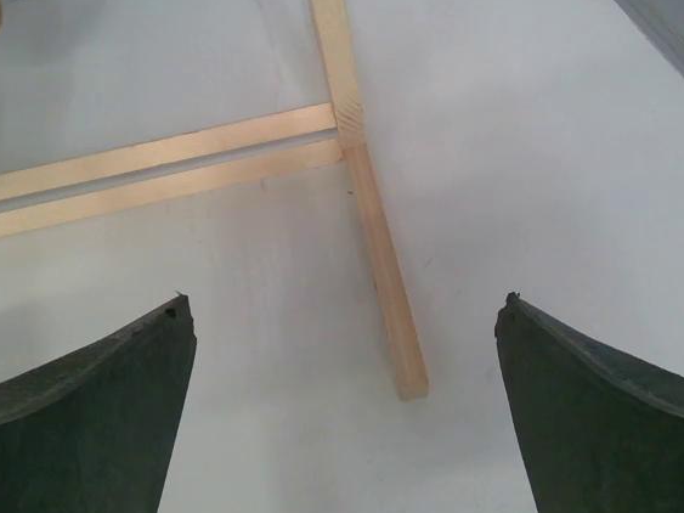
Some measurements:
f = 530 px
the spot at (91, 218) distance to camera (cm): 29.6
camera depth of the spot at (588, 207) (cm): 25.9
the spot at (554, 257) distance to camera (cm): 24.8
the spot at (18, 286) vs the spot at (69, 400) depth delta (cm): 19.6
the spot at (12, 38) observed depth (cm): 39.6
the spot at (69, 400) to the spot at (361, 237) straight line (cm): 19.4
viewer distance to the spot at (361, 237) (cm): 26.6
